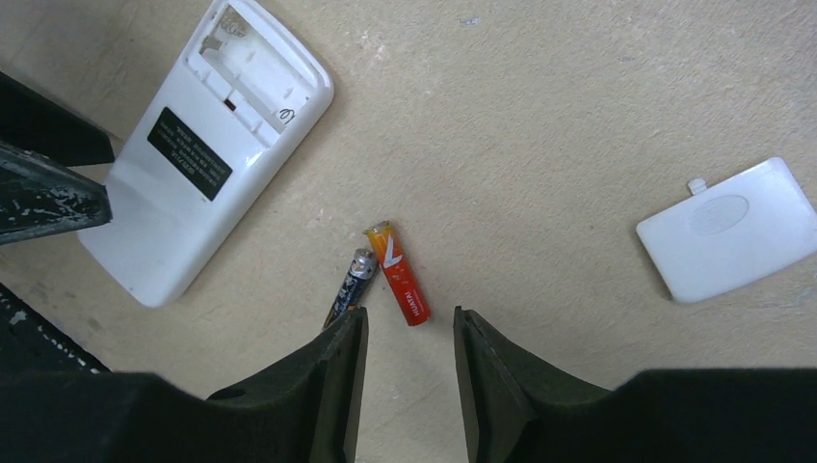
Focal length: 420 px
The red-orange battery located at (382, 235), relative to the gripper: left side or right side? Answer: Left for the red-orange battery located at (382, 235).
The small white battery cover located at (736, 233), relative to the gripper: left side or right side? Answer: Right for the small white battery cover located at (736, 233).
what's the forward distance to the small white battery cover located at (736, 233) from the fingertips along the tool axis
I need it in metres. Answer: Roughly 0.013 m.
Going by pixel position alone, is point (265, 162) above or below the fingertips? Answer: In the frame, point (265, 162) is above the fingertips.
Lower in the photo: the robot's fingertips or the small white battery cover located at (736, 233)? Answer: The robot's fingertips are lower in the photo.
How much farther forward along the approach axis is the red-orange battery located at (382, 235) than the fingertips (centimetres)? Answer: 2.9 cm in the pointing direction.
